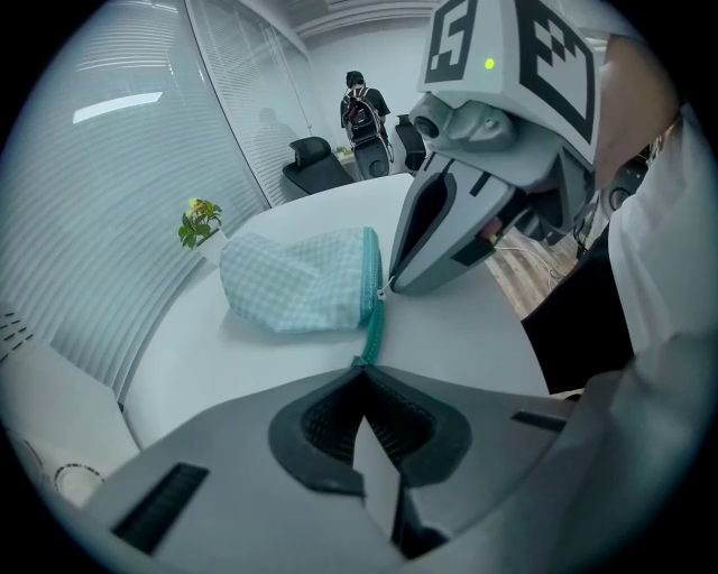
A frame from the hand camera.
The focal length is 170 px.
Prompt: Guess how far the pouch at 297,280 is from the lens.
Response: 169 mm from the camera.

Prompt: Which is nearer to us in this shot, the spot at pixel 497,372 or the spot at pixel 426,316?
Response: Looks like the spot at pixel 497,372.

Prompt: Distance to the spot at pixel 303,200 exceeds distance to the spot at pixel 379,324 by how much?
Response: Just about 377 mm.

